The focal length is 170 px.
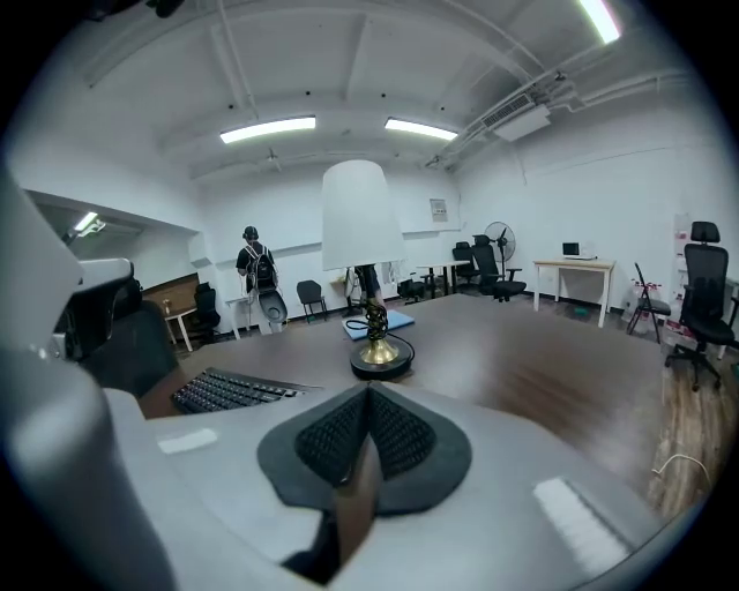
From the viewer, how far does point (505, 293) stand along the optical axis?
1.990 m

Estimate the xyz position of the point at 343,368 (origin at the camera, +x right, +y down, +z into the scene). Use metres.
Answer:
(-0.057, 0.166, 0.376)

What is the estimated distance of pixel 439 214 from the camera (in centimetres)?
404.5

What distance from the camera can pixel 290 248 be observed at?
11.013ft

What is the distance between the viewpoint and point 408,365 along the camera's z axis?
328mm

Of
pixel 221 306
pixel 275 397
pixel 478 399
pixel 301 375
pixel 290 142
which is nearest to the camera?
pixel 478 399

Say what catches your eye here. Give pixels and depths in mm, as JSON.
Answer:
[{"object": "keyboard", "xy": [230, 390], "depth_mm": 279}]

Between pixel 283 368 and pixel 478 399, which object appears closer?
pixel 478 399

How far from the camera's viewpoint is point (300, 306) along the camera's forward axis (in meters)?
3.641

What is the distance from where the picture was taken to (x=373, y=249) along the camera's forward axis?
9.75 inches

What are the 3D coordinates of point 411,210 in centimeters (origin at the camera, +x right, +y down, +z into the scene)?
(101.5, -201.8, 383.3)

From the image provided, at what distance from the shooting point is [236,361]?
0.438 metres

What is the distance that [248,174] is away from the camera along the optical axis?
274.3 centimetres

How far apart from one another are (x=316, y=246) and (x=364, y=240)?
3.560 metres

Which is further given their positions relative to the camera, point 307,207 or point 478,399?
point 307,207

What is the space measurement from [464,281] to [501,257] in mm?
1304

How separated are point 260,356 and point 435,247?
4.510 metres

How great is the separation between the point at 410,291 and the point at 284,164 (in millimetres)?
3489
